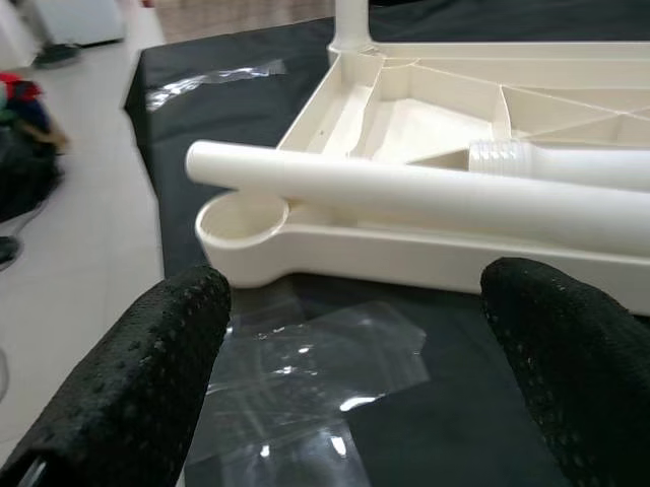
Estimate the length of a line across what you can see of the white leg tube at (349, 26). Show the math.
Physical size ≈ 3.6 cm
Opposite edges: (335, 26), (368, 26)
Size in pixels = 368 - 335 = 33 px
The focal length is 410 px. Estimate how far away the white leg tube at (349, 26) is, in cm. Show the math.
Distance = focal length · physical size / size in pixels = 410 · 3.6 / 33 = 44.7 cm
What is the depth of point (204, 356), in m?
0.084
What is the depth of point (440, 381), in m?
0.181
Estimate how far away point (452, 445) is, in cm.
16.0
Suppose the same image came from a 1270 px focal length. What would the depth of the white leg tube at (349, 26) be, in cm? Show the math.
Distance = focal length · physical size / size in pixels = 1270 · 3.6 / 33 = 138.5 cm
